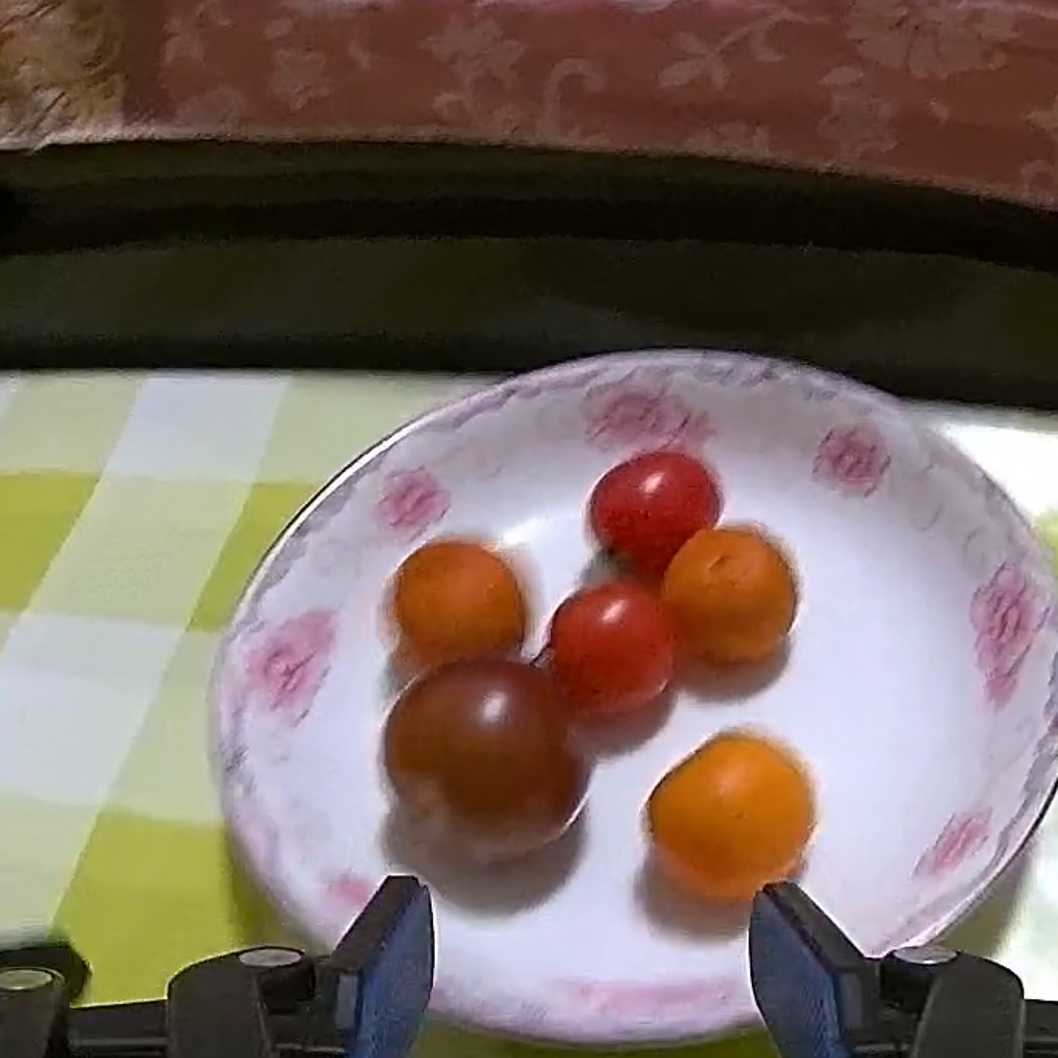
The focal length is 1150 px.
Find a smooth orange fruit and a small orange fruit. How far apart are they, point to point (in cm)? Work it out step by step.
Smooth orange fruit: at (730, 812), depth ≈ 20.8 cm
Small orange fruit: at (455, 596), depth ≈ 24.9 cm
Difference across the image ≈ 6.9 cm
Depth difference = 24.9 − 20.8 = 4.1 cm
Total distance = √(difference across the image² + depth difference²) = √(6.9² + 4.1²) = 8.0 cm
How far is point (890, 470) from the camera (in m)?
0.272
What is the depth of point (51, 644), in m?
0.295
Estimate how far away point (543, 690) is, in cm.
22.1
